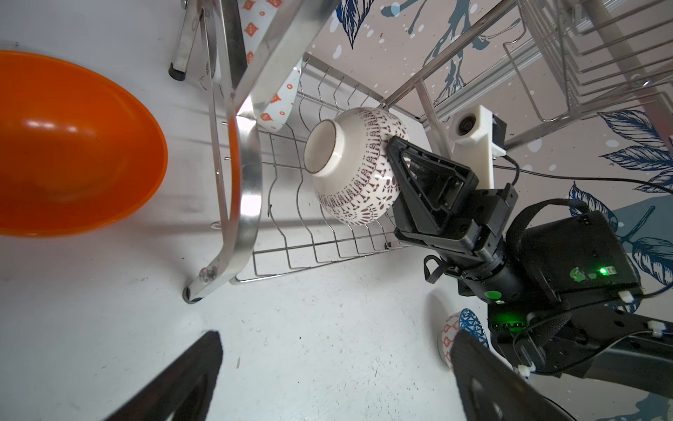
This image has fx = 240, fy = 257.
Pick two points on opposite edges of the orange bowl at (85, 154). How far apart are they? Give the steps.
Physical size ≈ 10.8 cm
Opposite edges: (83, 68), (83, 231)
Size in pixels = 231 - 68 = 163 px
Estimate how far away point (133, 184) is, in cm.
17.5
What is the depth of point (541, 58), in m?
0.625
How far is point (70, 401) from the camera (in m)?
0.148
